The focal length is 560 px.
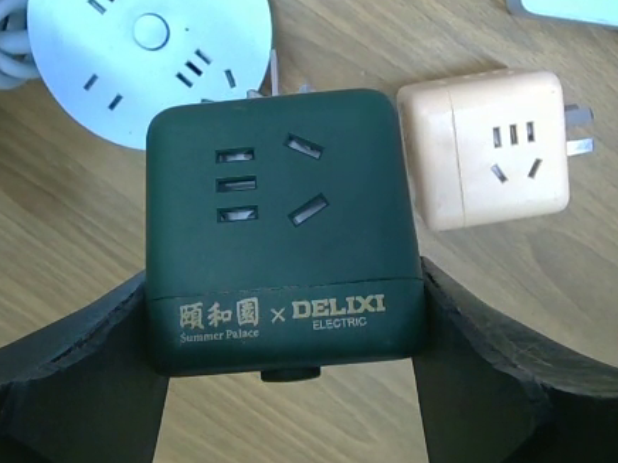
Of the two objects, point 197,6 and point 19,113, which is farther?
point 19,113

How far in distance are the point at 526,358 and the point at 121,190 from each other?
24.0 centimetres

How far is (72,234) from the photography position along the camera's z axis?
290 millimetres

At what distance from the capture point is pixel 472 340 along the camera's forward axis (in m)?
0.090

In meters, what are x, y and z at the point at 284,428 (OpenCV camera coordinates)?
(-0.014, 0.110, 0.321)

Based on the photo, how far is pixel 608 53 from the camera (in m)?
0.251

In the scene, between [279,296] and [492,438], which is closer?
[492,438]

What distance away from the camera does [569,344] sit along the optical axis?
29.8cm

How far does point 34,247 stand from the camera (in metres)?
0.293

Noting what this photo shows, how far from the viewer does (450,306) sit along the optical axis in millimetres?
107

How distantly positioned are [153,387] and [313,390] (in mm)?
199

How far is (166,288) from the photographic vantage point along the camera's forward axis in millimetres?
113

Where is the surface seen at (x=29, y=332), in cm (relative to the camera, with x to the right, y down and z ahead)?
(-15.3, 5.5, 30.9)

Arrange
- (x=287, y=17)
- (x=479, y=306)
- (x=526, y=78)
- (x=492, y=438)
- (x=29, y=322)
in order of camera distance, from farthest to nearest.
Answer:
1. (x=29, y=322)
2. (x=287, y=17)
3. (x=526, y=78)
4. (x=479, y=306)
5. (x=492, y=438)

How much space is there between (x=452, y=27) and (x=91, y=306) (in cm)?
20.8

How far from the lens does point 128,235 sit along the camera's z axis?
0.948 feet

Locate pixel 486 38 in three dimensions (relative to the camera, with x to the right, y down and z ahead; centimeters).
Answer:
(8.2, -8.9, 25.2)

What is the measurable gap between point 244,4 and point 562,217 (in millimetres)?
182

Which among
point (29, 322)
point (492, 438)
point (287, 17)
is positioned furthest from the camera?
point (29, 322)

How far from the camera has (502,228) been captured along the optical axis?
11.00 inches

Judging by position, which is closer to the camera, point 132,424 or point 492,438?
point 492,438

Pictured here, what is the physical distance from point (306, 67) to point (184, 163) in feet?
0.515

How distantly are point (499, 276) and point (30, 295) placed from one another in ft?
0.812
